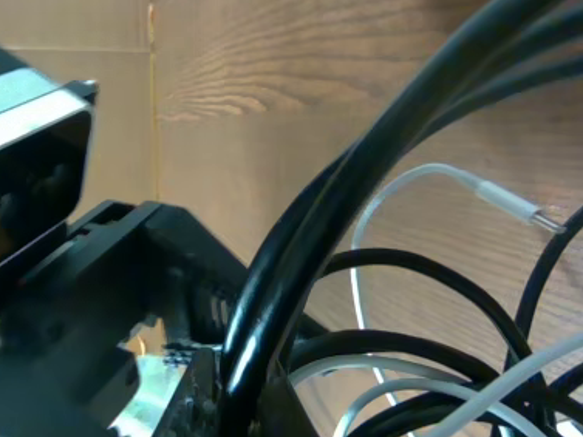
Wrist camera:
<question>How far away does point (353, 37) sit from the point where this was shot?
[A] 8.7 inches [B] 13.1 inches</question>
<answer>[B] 13.1 inches</answer>
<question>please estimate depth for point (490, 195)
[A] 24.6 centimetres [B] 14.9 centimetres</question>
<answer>[A] 24.6 centimetres</answer>
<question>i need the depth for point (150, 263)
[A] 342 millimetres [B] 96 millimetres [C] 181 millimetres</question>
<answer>[C] 181 millimetres</answer>
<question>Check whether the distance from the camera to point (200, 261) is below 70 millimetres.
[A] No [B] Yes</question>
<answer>[A] No</answer>
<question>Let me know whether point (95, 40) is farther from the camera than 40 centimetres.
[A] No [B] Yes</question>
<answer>[B] Yes</answer>
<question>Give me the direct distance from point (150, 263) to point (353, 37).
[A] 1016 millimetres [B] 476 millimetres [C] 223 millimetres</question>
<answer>[C] 223 millimetres</answer>
